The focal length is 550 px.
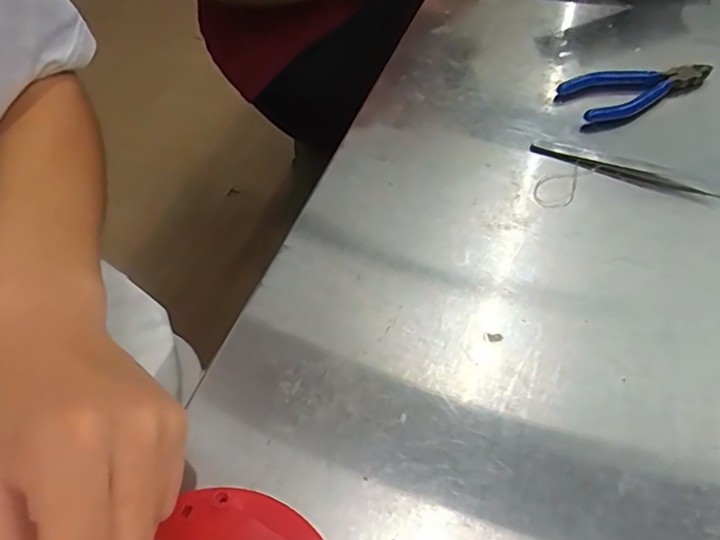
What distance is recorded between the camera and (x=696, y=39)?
0.52 meters

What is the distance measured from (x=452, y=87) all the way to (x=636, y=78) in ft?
0.48

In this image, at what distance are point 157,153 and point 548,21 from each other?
3.890 feet

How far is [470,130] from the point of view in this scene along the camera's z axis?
418 millimetres

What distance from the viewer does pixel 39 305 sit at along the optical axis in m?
0.22

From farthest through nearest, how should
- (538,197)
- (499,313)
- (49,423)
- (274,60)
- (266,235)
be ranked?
(266,235)
(274,60)
(538,197)
(499,313)
(49,423)

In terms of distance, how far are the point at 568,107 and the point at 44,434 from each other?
16.31 inches

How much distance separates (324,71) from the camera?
660mm

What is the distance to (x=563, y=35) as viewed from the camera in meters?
0.55

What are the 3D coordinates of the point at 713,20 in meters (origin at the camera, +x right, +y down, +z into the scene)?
(0.328, -0.232, 0.515)

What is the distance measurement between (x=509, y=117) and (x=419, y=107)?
0.07 metres

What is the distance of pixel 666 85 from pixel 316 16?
0.39m

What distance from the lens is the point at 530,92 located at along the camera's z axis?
17.73 inches

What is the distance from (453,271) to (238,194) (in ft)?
3.58

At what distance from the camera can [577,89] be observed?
1.452ft

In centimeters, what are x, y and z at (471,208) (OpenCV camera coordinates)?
(7.5, -4.1, 37.0)

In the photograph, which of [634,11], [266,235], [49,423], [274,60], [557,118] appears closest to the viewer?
[49,423]

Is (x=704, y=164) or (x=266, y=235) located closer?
(x=704, y=164)

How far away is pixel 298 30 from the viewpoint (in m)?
0.66

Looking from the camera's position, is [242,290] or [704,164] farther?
[242,290]

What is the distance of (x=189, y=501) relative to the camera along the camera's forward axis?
0.857ft

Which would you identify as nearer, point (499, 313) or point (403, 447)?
point (499, 313)

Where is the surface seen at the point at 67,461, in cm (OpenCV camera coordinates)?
(-9.0, 5.9, 17.0)
